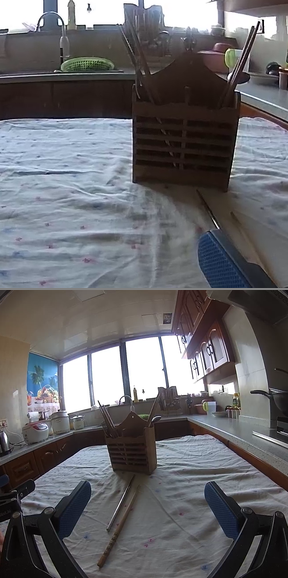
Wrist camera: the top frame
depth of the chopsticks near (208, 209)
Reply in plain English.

Approximately 36.0 cm.

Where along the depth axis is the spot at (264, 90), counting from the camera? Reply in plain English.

Around 112.6 cm.

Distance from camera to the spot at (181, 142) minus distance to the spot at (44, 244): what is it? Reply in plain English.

Depth difference is 13.1 cm.

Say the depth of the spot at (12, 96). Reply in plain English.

The depth is 135.8 cm.

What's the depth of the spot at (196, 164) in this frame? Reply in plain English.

The spot at (196, 164) sits about 40.9 cm away.

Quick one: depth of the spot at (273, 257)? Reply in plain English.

27.2 cm or so.

